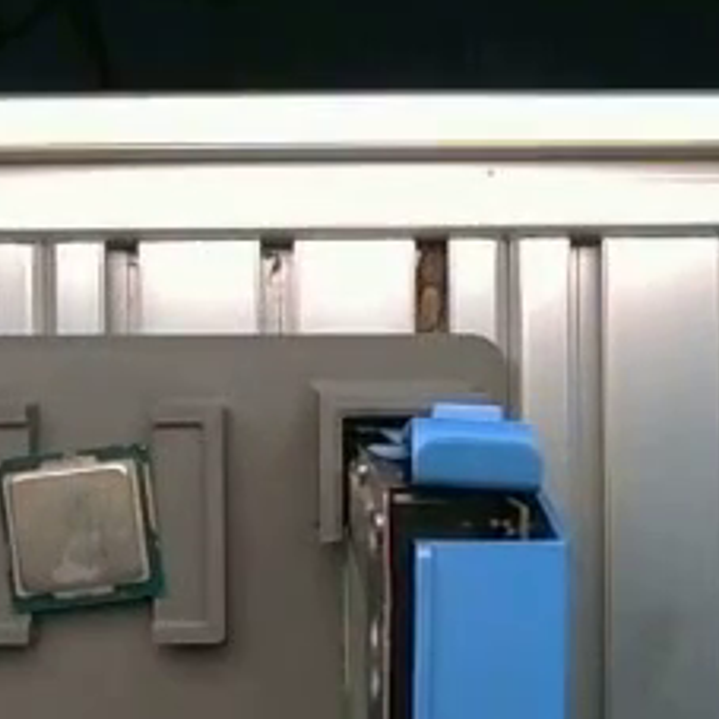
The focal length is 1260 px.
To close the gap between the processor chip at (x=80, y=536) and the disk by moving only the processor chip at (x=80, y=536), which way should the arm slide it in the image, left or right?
right
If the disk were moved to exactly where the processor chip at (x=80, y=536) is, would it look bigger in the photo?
no
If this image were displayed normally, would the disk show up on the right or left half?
right
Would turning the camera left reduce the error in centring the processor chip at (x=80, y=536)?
yes
